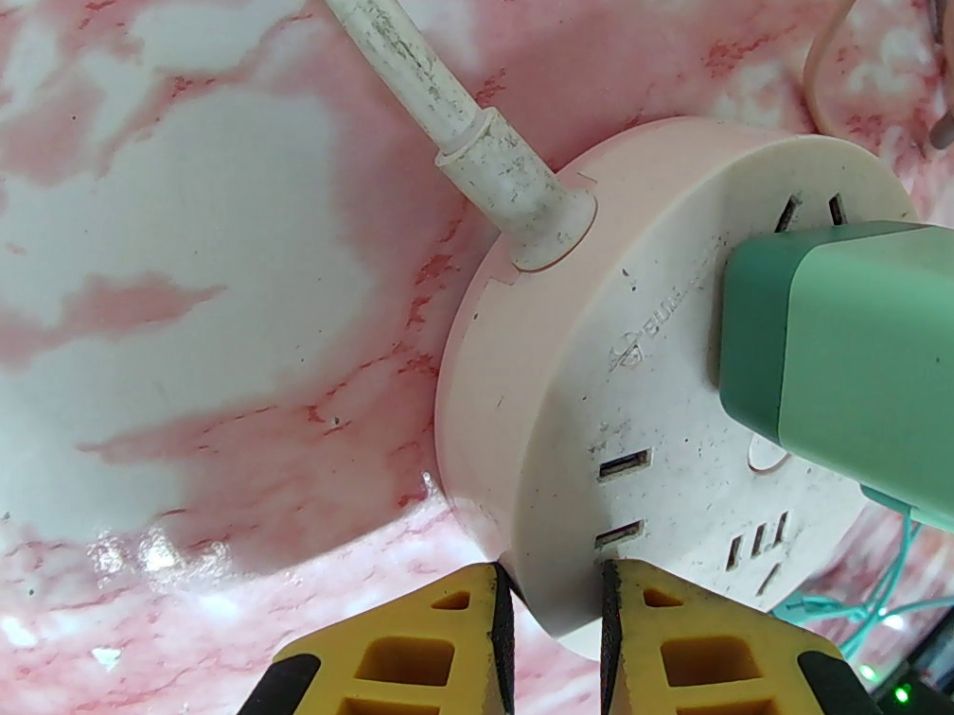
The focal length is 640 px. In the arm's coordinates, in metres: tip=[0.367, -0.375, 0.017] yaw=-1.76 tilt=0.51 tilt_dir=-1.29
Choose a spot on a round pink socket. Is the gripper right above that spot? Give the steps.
Round pink socket: pixel (664, 392)
Where the gripper would land: (517, 566)
Offset right in the picture ≈ 0.017 m
Offset up in the picture ≈ 0.031 m
Picture right, in the arm's axes = (cos(yaw), sin(yaw)) = (cos(-1.76), sin(-1.76)) = (-0.188, -0.982)
Picture up, in the arm's axes = (-sin(yaw), cos(yaw)) = (0.982, -0.188)
Move = offset right · picture right + offset up · picture up = 0.017 · (-0.188, -0.982) + 0.031 · (0.982, -0.188) = (0.027, -0.023) m
Target = tip + move = (0.367, -0.375) + (0.027, -0.023) = (0.394, -0.398) m
Length of the move = √(0.027² + (-0.023)²) = 0.035 m
Lined up (within 0.02 m)? 0.035 ≥ 0.02, so no
